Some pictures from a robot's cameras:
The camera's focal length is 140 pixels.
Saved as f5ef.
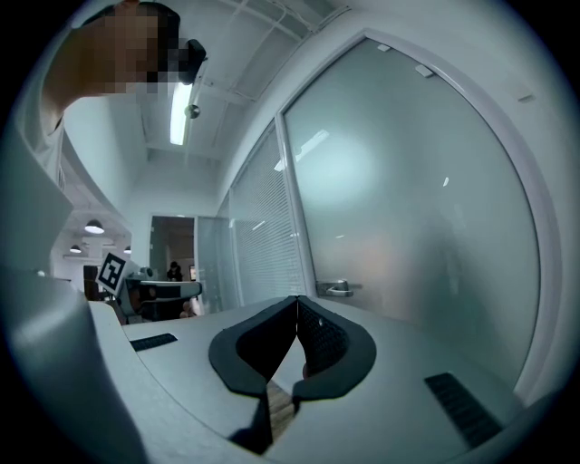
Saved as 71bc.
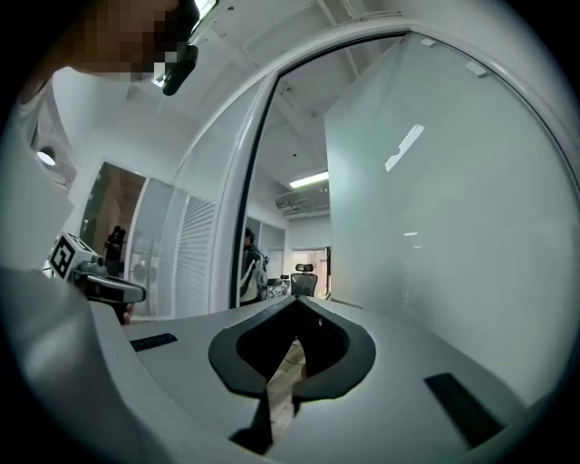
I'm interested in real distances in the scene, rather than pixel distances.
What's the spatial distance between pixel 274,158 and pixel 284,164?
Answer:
0.26 meters
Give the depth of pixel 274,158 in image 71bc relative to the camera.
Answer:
2.88 meters
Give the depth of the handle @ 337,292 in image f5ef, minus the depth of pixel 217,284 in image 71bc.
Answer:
0.23 meters
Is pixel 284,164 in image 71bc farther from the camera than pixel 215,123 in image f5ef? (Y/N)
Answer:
Y
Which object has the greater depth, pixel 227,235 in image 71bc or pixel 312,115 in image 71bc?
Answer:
pixel 312,115 in image 71bc
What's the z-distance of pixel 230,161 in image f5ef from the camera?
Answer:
1.85 meters
